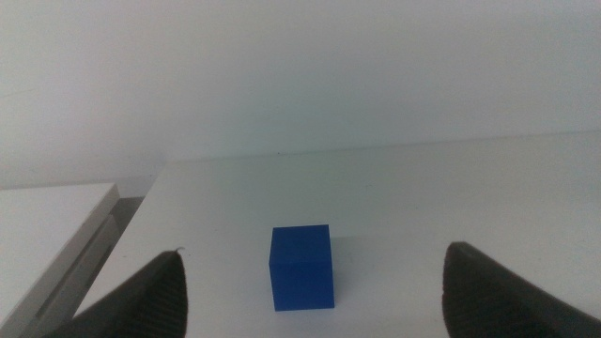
How wide must the gripper open to fit around the blue cube, in centimetres? A rough figure will do. Leave out the unit.
5
Please tell me the depth of the blue cube as seen from the camera. Measure in centimetres. A rough figure will do. Leave out the unit.
34
